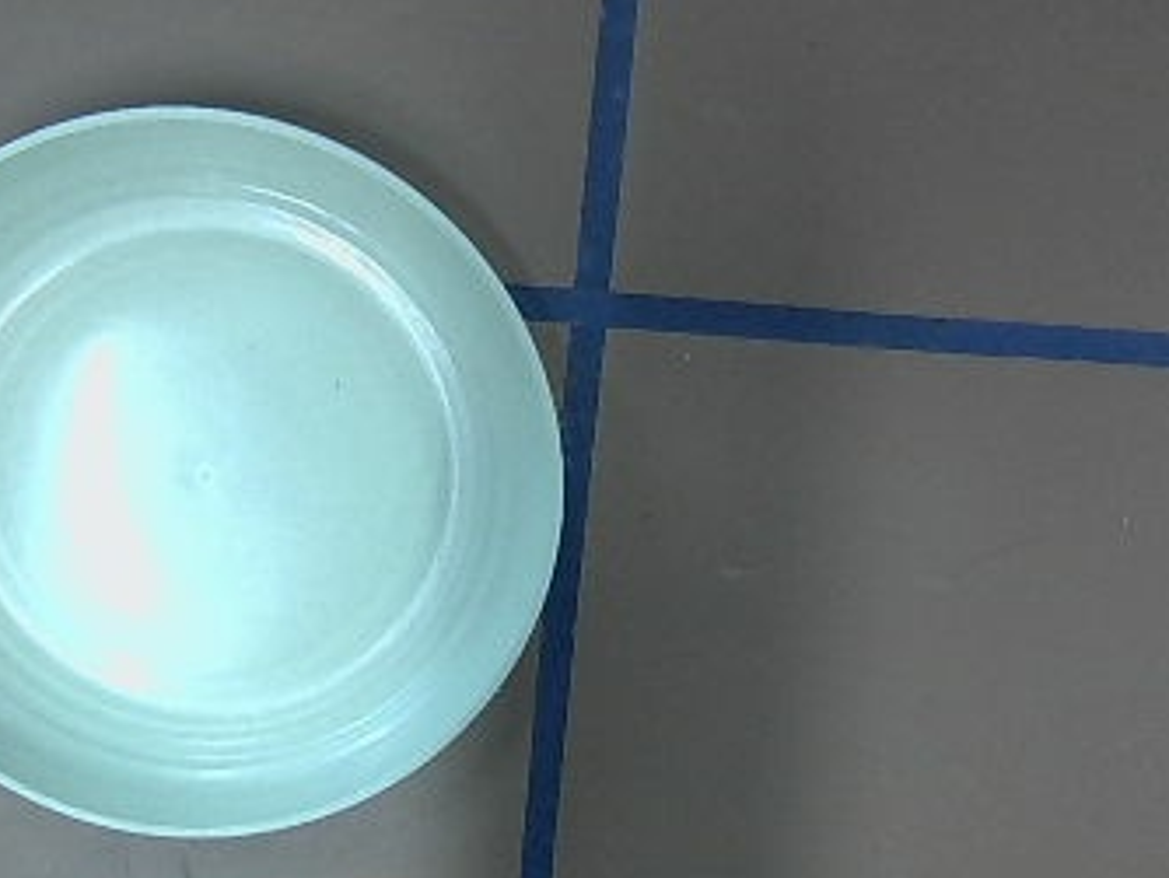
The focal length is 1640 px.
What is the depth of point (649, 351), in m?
0.46
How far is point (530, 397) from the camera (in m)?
0.44
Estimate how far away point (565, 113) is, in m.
0.44
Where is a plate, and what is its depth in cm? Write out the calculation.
Location: (183, 442)
Edge pixels: (185, 110), (185, 834)
Size in the image = 834 − 110 = 724 px
Real size ≈ 19.7 cm
Distance = focal length × real size / size in the image = 1640 × 19.7 / 724 = 44.6 cm
